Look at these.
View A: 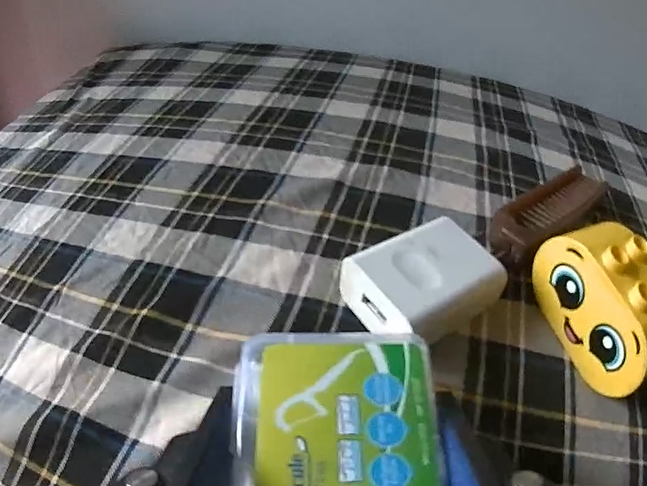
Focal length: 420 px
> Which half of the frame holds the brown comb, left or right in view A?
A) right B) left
A
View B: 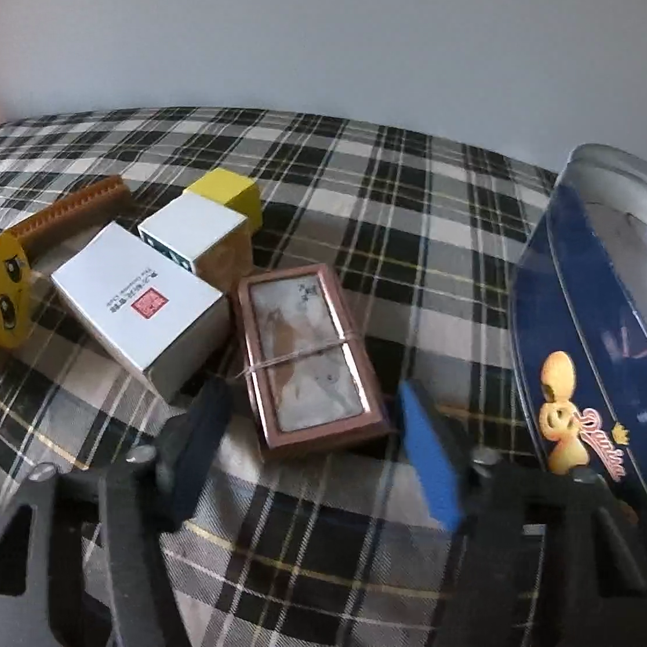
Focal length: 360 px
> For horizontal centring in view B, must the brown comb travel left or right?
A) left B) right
B
